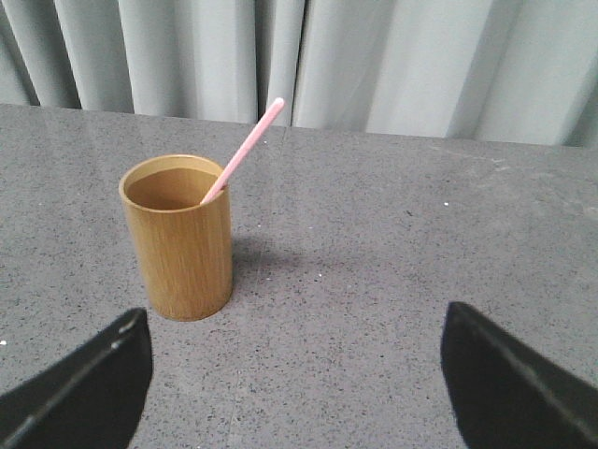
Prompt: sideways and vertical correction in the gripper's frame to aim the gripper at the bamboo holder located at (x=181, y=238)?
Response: Move 0.091 m to the left and 0.069 m down.

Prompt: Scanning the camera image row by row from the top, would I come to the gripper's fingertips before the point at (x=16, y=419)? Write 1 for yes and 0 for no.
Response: 1.

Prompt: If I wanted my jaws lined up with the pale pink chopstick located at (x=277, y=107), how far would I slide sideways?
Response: 0.017 m to the left, approximately.

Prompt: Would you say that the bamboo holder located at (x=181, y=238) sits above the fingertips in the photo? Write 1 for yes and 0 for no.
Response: 1.

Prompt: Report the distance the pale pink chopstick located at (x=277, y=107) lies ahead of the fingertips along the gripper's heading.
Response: Estimated 0.211 m.

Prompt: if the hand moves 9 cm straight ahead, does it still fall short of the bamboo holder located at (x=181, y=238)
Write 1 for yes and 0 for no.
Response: 1

